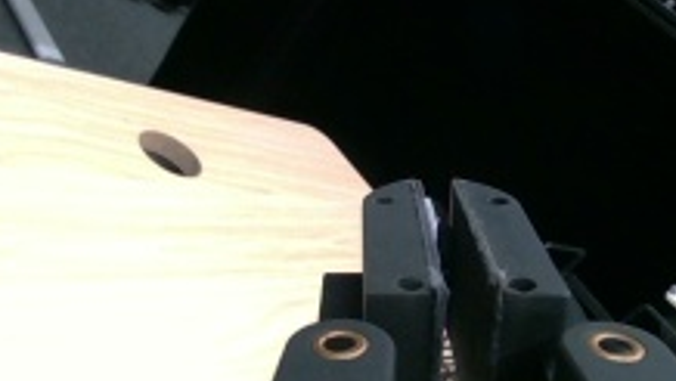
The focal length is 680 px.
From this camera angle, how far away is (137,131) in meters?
0.49

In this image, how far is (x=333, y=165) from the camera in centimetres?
66.8

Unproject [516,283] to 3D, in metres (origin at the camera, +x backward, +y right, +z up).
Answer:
(-0.079, 0.021, -0.011)

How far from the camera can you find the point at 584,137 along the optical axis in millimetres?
1341

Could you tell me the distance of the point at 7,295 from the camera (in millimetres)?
308

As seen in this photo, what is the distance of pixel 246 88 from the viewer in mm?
1749

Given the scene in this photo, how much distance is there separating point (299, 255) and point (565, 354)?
427mm

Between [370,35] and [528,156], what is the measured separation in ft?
1.75

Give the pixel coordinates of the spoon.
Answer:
(429, 227)

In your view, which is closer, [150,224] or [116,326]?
[116,326]

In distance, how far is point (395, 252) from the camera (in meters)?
0.09

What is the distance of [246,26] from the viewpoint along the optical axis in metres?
1.66

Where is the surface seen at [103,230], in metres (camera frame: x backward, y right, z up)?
(-0.381, -0.129, -0.022)

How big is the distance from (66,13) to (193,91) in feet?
2.35

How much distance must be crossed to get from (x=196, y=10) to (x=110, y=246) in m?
1.30

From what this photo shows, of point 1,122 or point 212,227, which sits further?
point 212,227

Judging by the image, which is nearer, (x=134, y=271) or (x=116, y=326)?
(x=116, y=326)

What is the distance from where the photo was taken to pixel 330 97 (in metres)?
1.77
